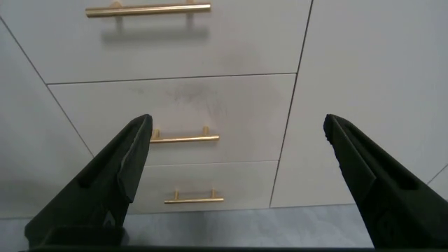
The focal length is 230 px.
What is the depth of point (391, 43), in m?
0.304
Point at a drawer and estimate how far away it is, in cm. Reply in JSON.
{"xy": [240, 39], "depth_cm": 29.5}
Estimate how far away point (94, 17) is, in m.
0.248
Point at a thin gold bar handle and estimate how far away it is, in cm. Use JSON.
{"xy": [204, 137], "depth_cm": 40.8}
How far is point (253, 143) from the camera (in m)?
0.449
